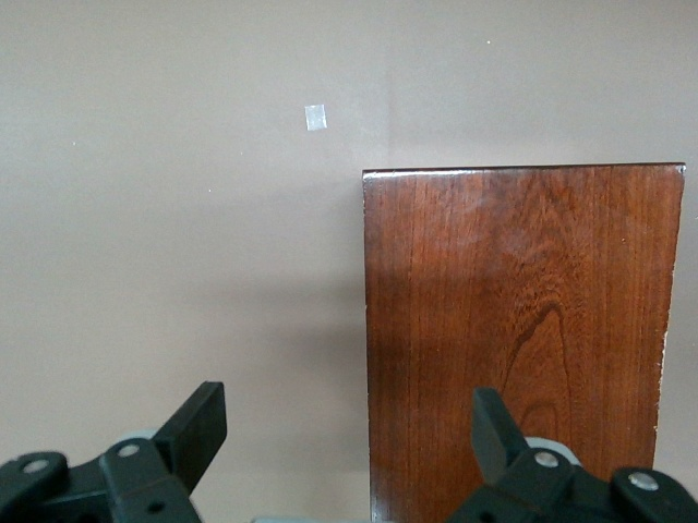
From the lens, pixel [58, 292] is about 58.2 cm away.
The distance from the camera to pixel [500, 321] is 35.6 cm.
Along the camera's viewing axis, pixel [385, 393] is 37.1 cm out.
From where the picture was taken, pixel [616, 315] is about 35.3 cm away.
The z-distance from the camera to pixel [574, 401] is 36.8 cm.
Pixel [616, 315] and pixel [544, 435] are 12.3 cm apart.
Pixel [21, 438] and pixel [58, 292] are 23.9 cm apart.
Pixel [544, 435] appears at a camera distance of 37.5 cm.
